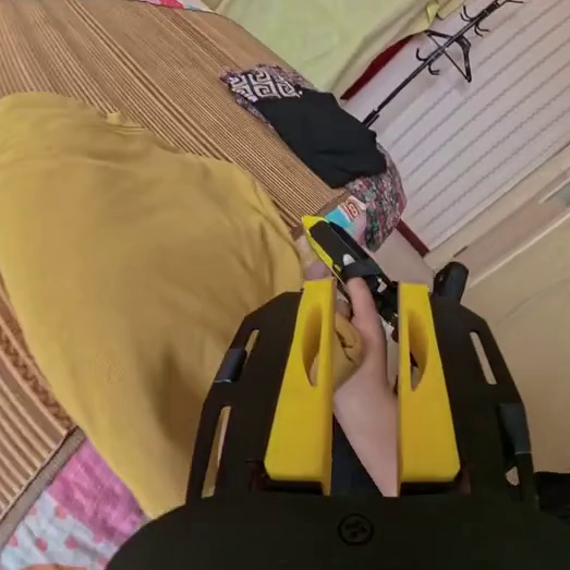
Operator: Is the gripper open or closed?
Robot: It is open.
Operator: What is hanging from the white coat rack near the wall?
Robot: The rack is black, and its visible hooks look empty.
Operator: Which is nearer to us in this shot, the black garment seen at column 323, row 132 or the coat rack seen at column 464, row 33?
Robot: black garment
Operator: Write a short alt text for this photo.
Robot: A gripper with yellow fingers is held over a bed with a striped mat and clothes on it, with a hand visible between the fingers.
